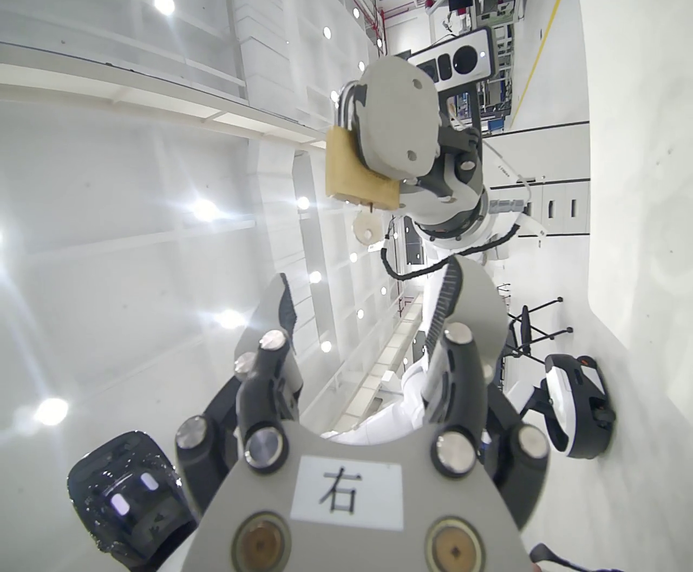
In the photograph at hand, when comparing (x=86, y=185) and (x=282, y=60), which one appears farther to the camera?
(x=282, y=60)

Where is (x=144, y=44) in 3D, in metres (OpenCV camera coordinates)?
(-2.129, -2.351, 2.395)

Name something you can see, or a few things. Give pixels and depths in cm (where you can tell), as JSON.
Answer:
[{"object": "padlock", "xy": [356, 167], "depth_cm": 12.3}, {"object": "small round-headed key", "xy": [368, 228]}]

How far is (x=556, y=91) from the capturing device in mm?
2544

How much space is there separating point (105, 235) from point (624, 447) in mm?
4242

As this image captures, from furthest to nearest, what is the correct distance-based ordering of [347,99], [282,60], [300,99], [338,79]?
[338,79] → [300,99] → [282,60] → [347,99]

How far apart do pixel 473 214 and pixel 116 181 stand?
3.46m

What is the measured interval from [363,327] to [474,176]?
594.9cm

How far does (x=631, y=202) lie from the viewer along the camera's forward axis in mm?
316

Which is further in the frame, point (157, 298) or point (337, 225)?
point (337, 225)

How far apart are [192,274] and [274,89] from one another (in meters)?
2.77

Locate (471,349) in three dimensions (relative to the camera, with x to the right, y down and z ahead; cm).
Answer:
(3.8, 2.3, 7.9)

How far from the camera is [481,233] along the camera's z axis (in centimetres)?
23.3

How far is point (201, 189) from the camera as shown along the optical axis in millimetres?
3166

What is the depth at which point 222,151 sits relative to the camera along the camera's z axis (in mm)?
3352

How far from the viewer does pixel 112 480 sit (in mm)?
402

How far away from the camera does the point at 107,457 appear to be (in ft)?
1.42

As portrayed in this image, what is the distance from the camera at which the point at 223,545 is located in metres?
0.04
